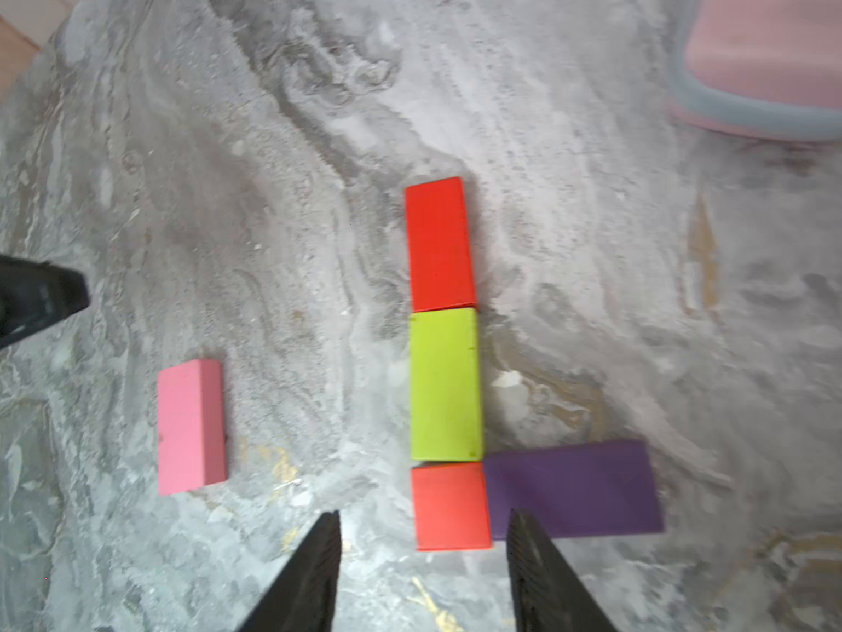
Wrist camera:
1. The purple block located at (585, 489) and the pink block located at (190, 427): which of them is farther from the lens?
The pink block.
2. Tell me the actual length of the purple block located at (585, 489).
Around 0.060 meters.
